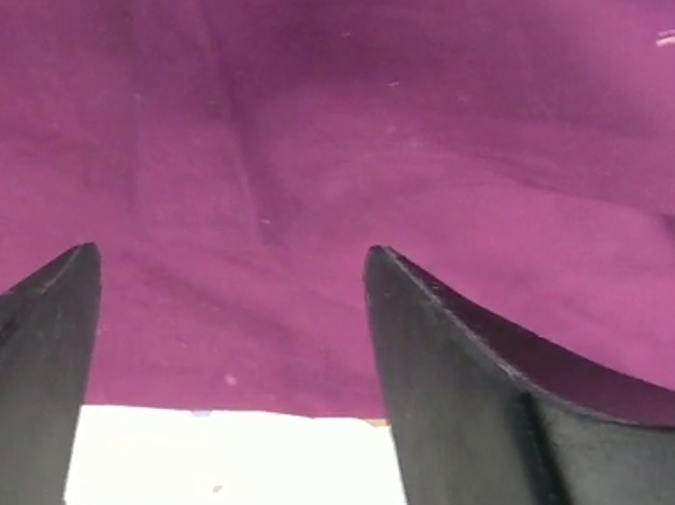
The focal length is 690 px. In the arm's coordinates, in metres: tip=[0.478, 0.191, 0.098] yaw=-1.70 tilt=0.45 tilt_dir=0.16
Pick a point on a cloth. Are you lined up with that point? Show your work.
Cloth: at (242, 18)
Going straight down, the gripper lands at: (268, 125)
Offset right in the picture ≈ -0.009 m
Offset up in the picture ≈ 0.036 m
Picture right, in the arm's axes = (cos(yaw), sin(yaw)) = (cos(-1.70), sin(-1.70)) = (-0.129, -0.992)
Picture up, in the arm's axes = (-sin(yaw), cos(yaw)) = (0.992, -0.129)
Move = offset right · picture right + offset up · picture up = -0.009 · (-0.129, -0.992) + 0.036 · (0.992, -0.129) = (0.037, 0.004) m
Goal = tip + move = (0.478, 0.191) + (0.037, 0.004) = (0.515, 0.195) m
Distance to move = √(0.037² + 0.004²) = 0.037 m
Lined up (within 0.02 m)? 0.037 ≥ 0.02, so no
